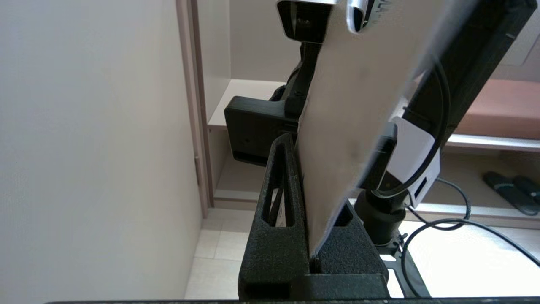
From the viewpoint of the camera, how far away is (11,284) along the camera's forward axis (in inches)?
10.36

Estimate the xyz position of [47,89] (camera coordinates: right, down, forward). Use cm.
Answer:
(-25.0, -7.3, 30.0)

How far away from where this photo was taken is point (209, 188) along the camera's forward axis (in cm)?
111.8

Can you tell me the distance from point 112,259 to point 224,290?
54.7 centimetres

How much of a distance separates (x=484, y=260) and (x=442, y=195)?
29.7 cm

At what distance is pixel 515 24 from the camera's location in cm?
30.2

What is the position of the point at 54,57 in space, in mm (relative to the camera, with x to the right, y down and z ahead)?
(-249, -112, 310)

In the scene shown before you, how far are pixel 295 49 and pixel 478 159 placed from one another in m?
1.16

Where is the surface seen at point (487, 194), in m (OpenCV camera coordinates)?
(1.001, 0.183, 1.255)

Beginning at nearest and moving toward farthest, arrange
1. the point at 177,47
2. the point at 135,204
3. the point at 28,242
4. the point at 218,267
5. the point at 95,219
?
the point at 28,242
the point at 95,219
the point at 135,204
the point at 177,47
the point at 218,267

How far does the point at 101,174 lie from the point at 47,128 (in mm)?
121

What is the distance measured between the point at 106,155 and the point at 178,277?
523 mm

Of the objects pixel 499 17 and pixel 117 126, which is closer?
pixel 499 17

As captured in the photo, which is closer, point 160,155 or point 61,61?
point 61,61

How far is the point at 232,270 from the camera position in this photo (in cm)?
95.7

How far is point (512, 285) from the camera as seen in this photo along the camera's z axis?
98.0 centimetres

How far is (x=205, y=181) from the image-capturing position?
105.6cm

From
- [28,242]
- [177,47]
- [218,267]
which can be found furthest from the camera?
[218,267]

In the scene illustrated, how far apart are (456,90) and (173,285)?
30.90 inches

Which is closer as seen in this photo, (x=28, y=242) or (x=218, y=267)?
(x=28, y=242)

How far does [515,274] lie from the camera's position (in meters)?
1.02

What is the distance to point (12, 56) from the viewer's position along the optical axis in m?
0.26

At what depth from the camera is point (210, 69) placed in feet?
3.25
